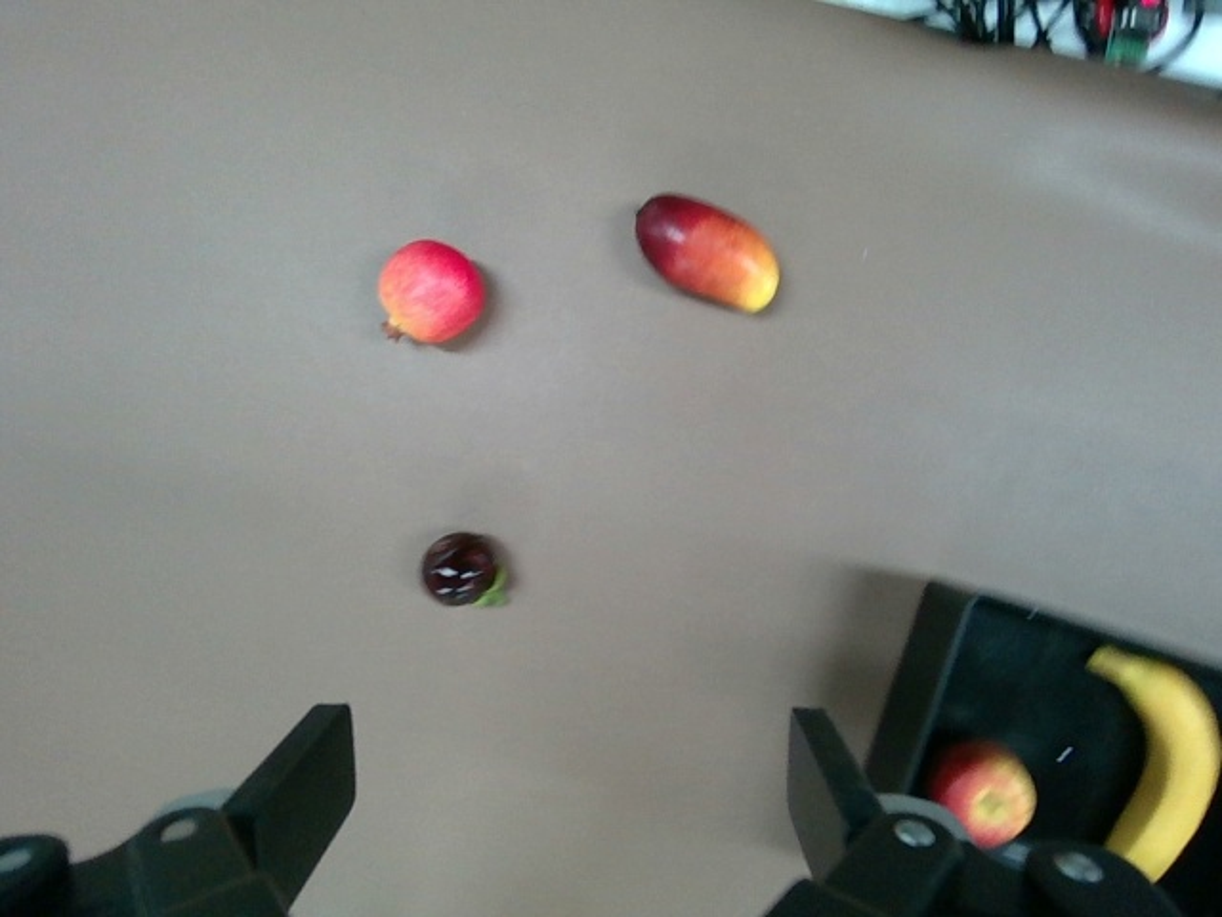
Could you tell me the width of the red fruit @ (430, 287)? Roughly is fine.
79 mm.
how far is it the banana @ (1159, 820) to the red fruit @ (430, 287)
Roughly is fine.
702 mm.
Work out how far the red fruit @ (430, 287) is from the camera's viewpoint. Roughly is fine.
552 mm.
